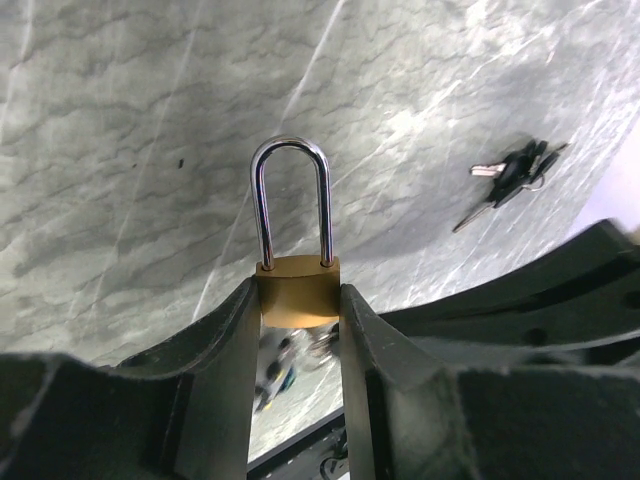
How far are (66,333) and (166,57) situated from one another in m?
0.097

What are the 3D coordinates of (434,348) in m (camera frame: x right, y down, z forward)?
(0.045, 0.041, 0.152)

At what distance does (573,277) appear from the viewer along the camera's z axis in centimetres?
14.7

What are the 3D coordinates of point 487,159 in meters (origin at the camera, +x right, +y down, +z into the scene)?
(0.107, -0.053, 0.247)

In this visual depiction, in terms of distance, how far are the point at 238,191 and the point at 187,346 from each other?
0.237 ft

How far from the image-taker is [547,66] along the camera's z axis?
229 mm

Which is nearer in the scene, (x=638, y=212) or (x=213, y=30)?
(x=213, y=30)

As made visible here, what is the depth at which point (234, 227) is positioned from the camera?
0.499 feet

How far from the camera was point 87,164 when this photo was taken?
0.352 feet

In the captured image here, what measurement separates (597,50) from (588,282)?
0.653ft

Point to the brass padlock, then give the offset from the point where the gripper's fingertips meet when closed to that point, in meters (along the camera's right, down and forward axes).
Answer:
(297, 285), offset (-0.001, -0.003, -0.013)

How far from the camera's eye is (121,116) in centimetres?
10.6

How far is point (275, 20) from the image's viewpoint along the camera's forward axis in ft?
0.384

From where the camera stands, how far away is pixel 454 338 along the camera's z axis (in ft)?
0.492

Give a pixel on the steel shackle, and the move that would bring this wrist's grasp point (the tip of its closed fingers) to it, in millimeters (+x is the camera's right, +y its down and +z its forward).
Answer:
(290,195), offset (-6, -37, 11)

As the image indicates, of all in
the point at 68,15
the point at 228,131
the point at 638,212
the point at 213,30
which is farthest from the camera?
the point at 638,212

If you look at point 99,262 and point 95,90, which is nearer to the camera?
point 95,90

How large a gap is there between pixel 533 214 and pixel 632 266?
0.784 ft

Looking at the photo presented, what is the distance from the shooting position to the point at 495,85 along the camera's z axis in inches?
8.13
